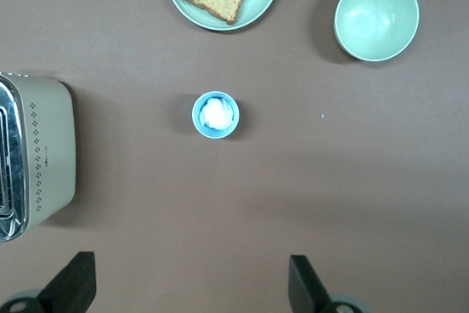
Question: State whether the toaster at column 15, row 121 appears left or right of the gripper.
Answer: left

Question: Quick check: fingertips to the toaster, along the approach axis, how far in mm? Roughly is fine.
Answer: 305 mm

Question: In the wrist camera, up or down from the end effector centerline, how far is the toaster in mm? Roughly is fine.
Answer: 74 mm up

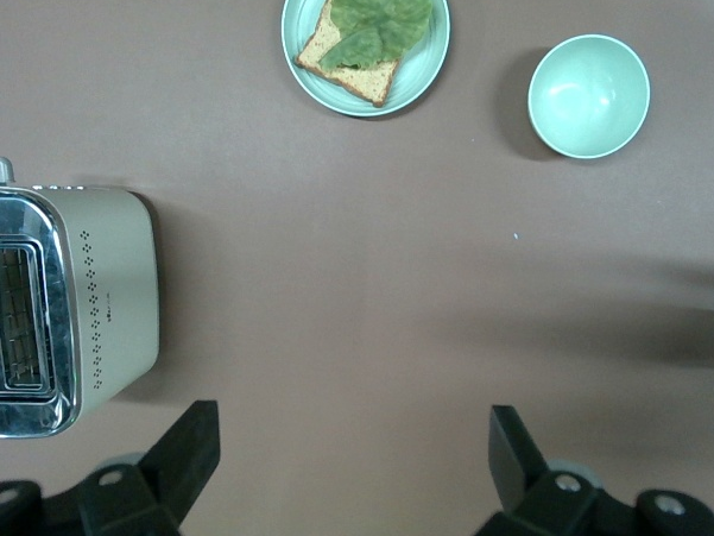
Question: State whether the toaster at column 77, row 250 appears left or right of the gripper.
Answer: left

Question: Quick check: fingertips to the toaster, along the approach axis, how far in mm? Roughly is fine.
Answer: 292 mm

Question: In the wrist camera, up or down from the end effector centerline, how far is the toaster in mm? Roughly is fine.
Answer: 42 mm up

